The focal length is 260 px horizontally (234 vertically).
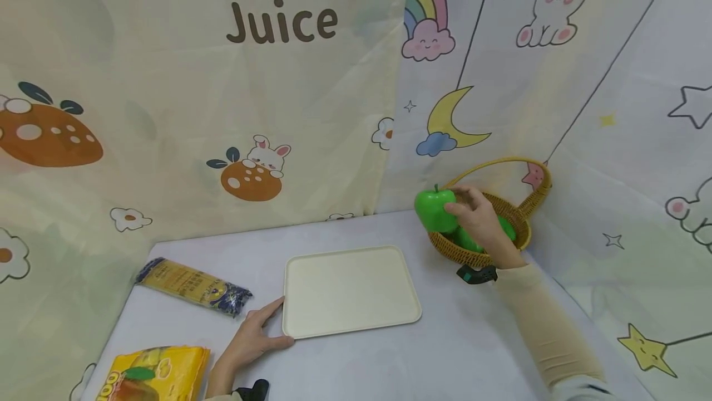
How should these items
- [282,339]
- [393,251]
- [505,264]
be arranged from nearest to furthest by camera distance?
1. [505,264]
2. [282,339]
3. [393,251]

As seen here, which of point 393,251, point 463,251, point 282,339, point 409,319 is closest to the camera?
point 282,339

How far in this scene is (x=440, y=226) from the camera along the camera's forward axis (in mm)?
467

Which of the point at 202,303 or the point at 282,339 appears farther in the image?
the point at 202,303

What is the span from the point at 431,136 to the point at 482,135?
0.12 meters

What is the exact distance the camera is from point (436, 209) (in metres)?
0.45

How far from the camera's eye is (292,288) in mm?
611

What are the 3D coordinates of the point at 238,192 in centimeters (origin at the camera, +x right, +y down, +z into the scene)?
(-27.3, -1.9, 61.3)

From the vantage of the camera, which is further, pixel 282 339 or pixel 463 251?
pixel 463 251

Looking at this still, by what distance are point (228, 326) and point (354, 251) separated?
1.105 ft

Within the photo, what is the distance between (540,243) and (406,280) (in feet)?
1.14

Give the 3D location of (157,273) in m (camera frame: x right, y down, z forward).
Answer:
(-0.470, 0.194, 0.621)

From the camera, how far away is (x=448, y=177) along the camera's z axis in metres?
0.71

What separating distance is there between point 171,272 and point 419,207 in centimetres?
60.2

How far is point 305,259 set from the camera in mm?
675

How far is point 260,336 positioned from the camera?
48.8 centimetres

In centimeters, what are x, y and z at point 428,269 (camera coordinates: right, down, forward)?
(18.5, 19.4, 65.2)

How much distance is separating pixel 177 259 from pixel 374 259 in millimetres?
520

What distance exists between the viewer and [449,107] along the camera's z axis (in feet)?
1.88

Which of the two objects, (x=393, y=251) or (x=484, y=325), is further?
(x=393, y=251)

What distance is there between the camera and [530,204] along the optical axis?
2.146ft

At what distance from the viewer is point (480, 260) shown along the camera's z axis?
608 millimetres

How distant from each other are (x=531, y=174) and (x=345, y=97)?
0.52 metres
